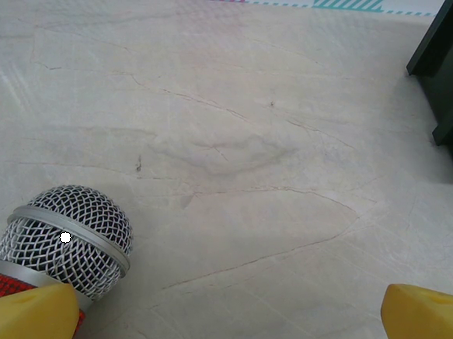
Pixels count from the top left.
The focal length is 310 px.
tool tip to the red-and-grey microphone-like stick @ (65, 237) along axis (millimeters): 23
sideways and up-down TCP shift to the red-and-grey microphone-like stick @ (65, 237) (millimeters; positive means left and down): (+59, -8)
